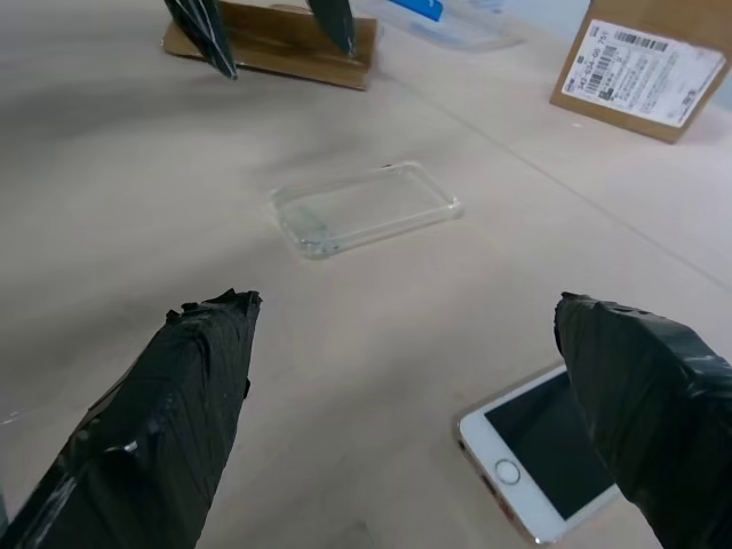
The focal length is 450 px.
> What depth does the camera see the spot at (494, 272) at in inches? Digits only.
10.2
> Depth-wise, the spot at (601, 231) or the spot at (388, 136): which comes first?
spot at (601, 231)
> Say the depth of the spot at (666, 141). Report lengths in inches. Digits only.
16.9
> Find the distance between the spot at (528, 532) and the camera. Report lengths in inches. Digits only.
6.3
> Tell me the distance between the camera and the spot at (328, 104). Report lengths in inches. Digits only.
15.0
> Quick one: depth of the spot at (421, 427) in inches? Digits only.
7.4
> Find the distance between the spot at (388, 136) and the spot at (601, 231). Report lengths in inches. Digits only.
6.7
